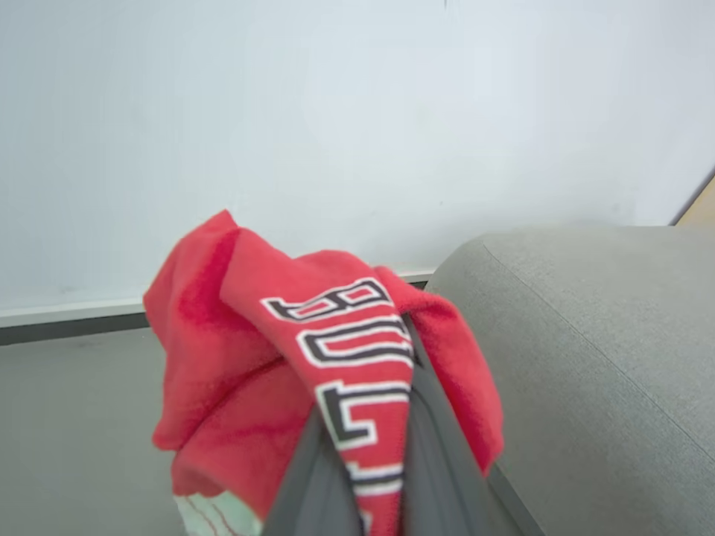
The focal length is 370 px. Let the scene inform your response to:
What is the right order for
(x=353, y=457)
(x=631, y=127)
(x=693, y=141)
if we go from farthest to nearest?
(x=693, y=141), (x=631, y=127), (x=353, y=457)

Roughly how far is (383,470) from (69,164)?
58.1 cm

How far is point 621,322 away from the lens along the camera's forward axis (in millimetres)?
421

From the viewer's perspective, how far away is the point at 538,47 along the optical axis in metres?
0.661

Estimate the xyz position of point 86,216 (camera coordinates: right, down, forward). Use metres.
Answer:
(-0.382, -0.073, 0.515)

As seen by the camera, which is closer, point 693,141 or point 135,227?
point 135,227

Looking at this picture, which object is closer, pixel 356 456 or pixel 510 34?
pixel 356 456

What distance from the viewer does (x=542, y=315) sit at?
45.3 centimetres

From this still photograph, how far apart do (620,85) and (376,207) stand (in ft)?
2.099

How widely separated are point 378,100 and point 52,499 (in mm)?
718

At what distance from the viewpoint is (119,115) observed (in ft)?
1.519

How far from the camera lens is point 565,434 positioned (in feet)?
1.320

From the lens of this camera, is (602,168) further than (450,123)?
Yes

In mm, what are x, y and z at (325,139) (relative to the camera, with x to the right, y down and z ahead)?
(-51, -209, 601)

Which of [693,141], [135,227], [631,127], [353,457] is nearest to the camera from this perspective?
[353,457]

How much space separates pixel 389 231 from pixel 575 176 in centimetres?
55.6

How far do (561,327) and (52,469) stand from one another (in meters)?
0.676

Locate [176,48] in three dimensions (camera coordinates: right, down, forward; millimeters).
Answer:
(-221, -268, 448)

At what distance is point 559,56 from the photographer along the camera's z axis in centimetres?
69.0

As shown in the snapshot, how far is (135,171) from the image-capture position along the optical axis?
51.0 cm

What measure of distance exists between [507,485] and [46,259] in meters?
0.736

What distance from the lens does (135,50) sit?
1.419 ft

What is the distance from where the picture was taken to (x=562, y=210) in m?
1.021
